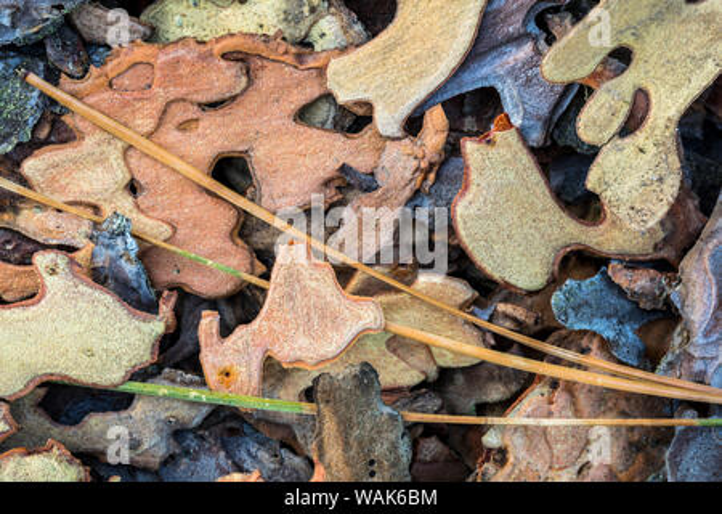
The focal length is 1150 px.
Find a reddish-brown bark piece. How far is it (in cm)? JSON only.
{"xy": [267, 127], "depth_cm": 17.1}
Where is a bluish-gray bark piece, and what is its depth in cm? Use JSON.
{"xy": [604, 315], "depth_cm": 16.5}
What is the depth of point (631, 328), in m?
0.168
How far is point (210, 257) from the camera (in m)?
0.172
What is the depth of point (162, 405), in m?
0.169
